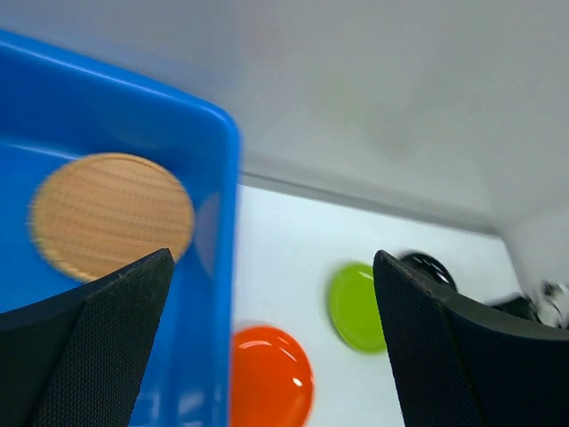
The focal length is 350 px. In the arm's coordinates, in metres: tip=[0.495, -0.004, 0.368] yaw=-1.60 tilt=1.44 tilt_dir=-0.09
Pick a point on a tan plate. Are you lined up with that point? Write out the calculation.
Tan plate: pixel (109, 208)
Where the gripper would land if lowered vertically: (148, 362)
Error right in the picture ~ -0.087 m
Error up in the picture ~ 0.174 m
Picture right, in the arm's axes = (cos(yaw), sin(yaw)) = (cos(-1.60), sin(-1.60)) = (-0.029, -1.000)
Picture up, in the arm's axes = (-sin(yaw), cos(yaw)) = (1.000, -0.029)
Move = error right * picture right + error up * picture up = -0.087 * (-0.029, -1.000) + 0.174 * (1.000, -0.029) = (0.177, 0.082) m
Goal = tip + move = (0.495, -0.004) + (0.177, 0.082) = (0.672, 0.078) m
Length of the move = sqrt(0.177**2 + 0.082**2) = 0.195 m
Lined up (within 0.02 m)? 0.195 >= 0.02, so no
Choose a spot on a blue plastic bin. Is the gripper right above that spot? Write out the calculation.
Blue plastic bin: pixel (69, 106)
Where the gripper would land if lowered vertically: (148, 362)
Error right in the picture ~ -0.153 m
Error up in the picture ~ 0.248 m
Picture right, in the arm's axes = (cos(yaw), sin(yaw)) = (cos(-1.60), sin(-1.60)) = (-0.029, -1.000)
Picture up, in the arm's axes = (-sin(yaw), cos(yaw)) = (1.000, -0.029)
Move = error right * picture right + error up * picture up = -0.153 * (-0.029, -1.000) + 0.248 * (1.000, -0.029) = (0.252, 0.146) m
Goal = tip + move = (0.495, -0.004) + (0.252, 0.146) = (0.747, 0.142) m
Length of the move = sqrt(0.252**2 + 0.146**2) = 0.291 m
Lined up (within 0.02 m)? 0.291 >= 0.02, so no
